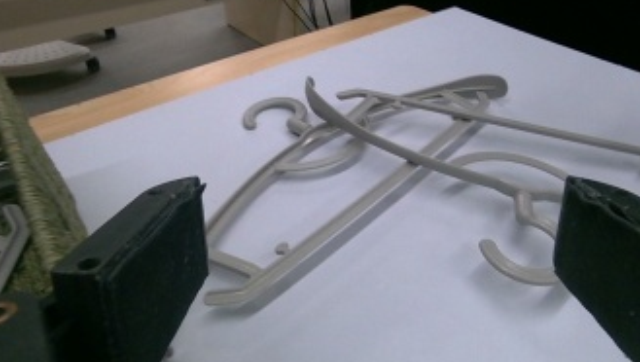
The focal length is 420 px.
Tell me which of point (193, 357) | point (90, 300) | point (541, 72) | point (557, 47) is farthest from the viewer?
point (557, 47)

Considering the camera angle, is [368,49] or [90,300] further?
[368,49]

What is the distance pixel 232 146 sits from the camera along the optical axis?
39.7cm

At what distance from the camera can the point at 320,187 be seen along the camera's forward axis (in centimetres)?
35.5

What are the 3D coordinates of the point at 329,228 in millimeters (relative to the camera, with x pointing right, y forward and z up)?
(7, 304, -34)

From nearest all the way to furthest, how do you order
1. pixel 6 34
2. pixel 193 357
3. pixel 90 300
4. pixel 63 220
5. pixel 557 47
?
pixel 90 300 < pixel 63 220 < pixel 193 357 < pixel 557 47 < pixel 6 34

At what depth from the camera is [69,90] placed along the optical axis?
1.659 m

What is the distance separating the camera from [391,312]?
26.7cm

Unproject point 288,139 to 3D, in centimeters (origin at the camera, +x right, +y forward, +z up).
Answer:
(-2.9, 40.7, 4.0)

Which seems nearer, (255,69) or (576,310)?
(576,310)

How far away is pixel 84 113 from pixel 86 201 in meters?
0.174

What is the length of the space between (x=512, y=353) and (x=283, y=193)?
0.200 m

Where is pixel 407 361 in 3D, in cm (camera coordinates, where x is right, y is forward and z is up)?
(5.1, 24.3, -10.4)

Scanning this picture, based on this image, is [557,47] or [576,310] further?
[557,47]

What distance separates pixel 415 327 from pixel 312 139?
197 millimetres

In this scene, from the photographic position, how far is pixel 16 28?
3.999ft

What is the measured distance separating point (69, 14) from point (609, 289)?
1.546 meters

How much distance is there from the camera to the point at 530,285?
0.281m

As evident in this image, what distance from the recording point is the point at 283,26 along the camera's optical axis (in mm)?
1815

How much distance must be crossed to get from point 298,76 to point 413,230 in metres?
0.261

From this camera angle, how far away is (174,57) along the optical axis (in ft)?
6.152

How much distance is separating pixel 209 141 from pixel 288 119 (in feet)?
0.257

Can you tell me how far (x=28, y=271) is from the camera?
28.4cm
